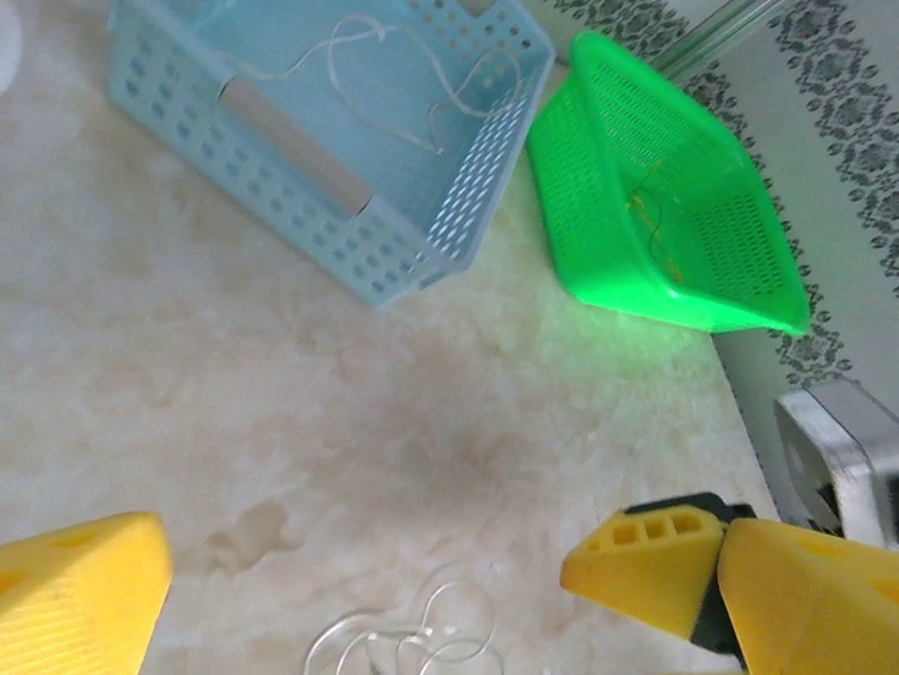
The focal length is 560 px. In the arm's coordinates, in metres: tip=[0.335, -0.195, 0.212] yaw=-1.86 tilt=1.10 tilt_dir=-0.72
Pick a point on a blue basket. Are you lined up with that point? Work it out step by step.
Blue basket: at (388, 239)
Going straight down, the gripper lands at: (142, 592)
Error right in the image: about 0.064 m
Error up in the image: about 0.174 m
Image right, in the arm's axes = (cos(yaw), sin(yaw)) = (cos(-1.86), sin(-1.86)) = (-0.285, -0.958)
Image up, in the arm's axes = (-sin(yaw), cos(yaw)) = (0.958, -0.285)
Move = error right * image right + error up * image up = 0.064 * (-0.285, -0.958) + 0.174 * (0.958, -0.285) = (0.148, -0.111) m
Target = tip + move = (0.335, -0.195) + (0.148, -0.111) = (0.483, -0.306) m
Distance to move = sqrt(0.148^2 + (-0.111)^2) = 0.185 m
Lined up (within 0.02 m)? 0.185 >= 0.02, so no
